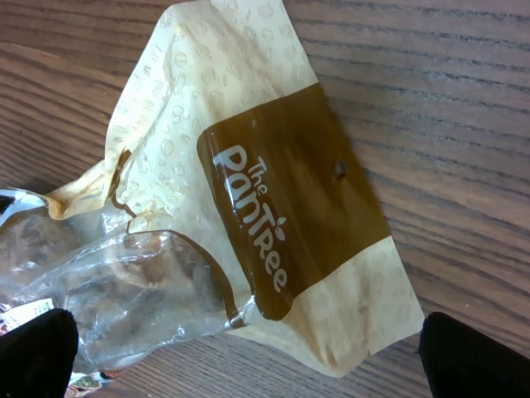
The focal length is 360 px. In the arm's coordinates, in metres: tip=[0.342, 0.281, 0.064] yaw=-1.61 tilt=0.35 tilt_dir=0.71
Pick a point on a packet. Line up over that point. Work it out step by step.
Packet: at (213, 236)
Spot straight below the gripper: (270, 286)
Offset right in the image ~ -0.022 m
Offset up in the image ~ 0.015 m
Image right, in the arm's axes = (cos(yaw), sin(yaw)) = (cos(-1.61), sin(-1.61)) = (-0.039, -0.999)
Image up, in the arm's axes = (-sin(yaw), cos(yaw)) = (0.999, -0.039)
Move = offset right * image right + offset up * image up = -0.022 * (-0.039, -0.999) + 0.015 * (0.999, -0.039) = (0.016, 0.021) m
Target = tip + move = (0.342, 0.281) + (0.016, 0.021) = (0.358, 0.302) m
Distance to move = sqrt(0.016**2 + 0.021**2) = 0.026 m
Lined up before moving (within 0.02 m)? 0.026 >= 0.02, so no
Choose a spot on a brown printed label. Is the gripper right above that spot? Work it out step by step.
Brown printed label: at (296, 203)
Spot straight below the gripper: (270, 286)
Offset right in the image ~ 0.006 m
Offset up in the image ~ 0.026 m
Image right, in the arm's axes = (cos(yaw), sin(yaw)) = (cos(-1.61), sin(-1.61)) = (-0.039, -0.999)
Image up, in the arm's axes = (-sin(yaw), cos(yaw)) = (0.999, -0.039)
Move = offset right * image right + offset up * image up = 0.006 * (-0.039, -0.999) + 0.026 * (0.999, -0.039) = (0.026, -0.007) m
Target = tip + move = (0.342, 0.281) + (0.026, -0.007) = (0.368, 0.274) m
Distance to move = sqrt(0.026**2 + (-0.007)**2) = 0.027 m
Lined up (within 0.02 m)? 0.027 >= 0.02, so no
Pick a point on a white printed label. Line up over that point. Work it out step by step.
White printed label: at (24, 310)
Spot straight below the gripper: (270, 286)
Offset right in the image ~ -0.119 m
Offset up in the image ~ -0.032 m
Image right, in the arm's axes = (cos(yaw), sin(yaw)) = (cos(-1.61), sin(-1.61)) = (-0.039, -0.999)
Image up, in the arm's axes = (-sin(yaw), cos(yaw)) = (0.999, -0.039)
Move = offset right * image right + offset up * image up = -0.119 * (-0.039, -0.999) + (-0.032) * (0.999, -0.039) = (-0.027, 0.120) m
Target = tip + move = (0.342, 0.281) + (-0.027, 0.120) = (0.315, 0.401) m
Distance to move = sqrt((-0.027)**2 + 0.120**2) = 0.123 m
Lined up before moving (within 0.02 m)? 0.123 >= 0.02, so no
